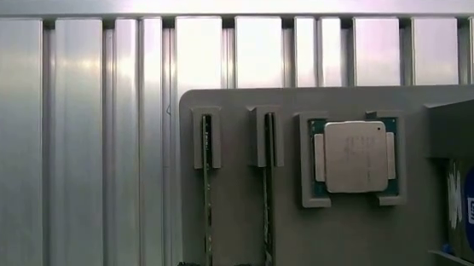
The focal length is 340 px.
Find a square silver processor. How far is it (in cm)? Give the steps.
Pixel: (355, 144)
Edges: (355, 121), (356, 192)
Size in pixels = √((356 - 355)² + (192 - 121)²) = 71 px
Real size ≈ 4.2 cm
Distance from the camera = focal length × real size / size in pixels = 340 × 4.2 / 71 = 20.1 cm
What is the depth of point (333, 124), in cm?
20.1
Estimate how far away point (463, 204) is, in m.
0.196
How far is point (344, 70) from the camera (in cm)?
22.4
